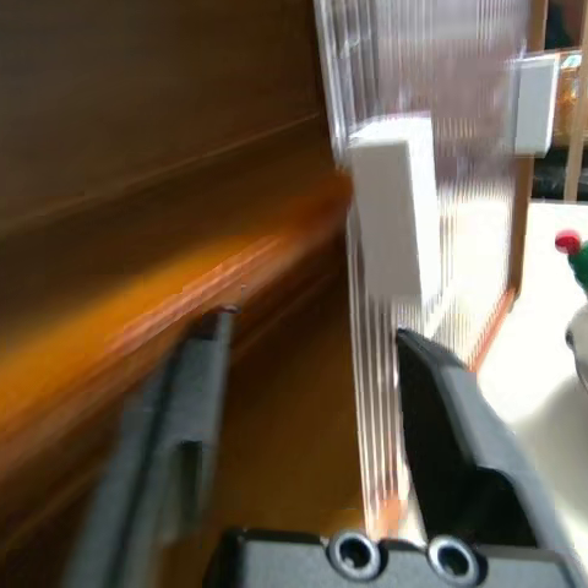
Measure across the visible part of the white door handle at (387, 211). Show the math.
True size ≈ 2.2 cm
Opposite edges: (358, 214), (437, 208)
Size in pixels = sqrt((437 - 358)^2 + (214 - 208)^2) = 79 px
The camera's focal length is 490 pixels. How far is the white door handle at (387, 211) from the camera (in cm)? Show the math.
Depth = focal length * true size / size in pixels = 490 * 2.2 / 79 = 13.6 cm
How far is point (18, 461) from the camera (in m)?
0.078
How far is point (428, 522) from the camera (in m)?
0.082
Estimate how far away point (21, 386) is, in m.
0.083
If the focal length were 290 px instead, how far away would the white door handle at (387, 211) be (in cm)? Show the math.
Depth = focal length * true size / size in pixels = 290 * 2.2 / 79 = 8.1 cm
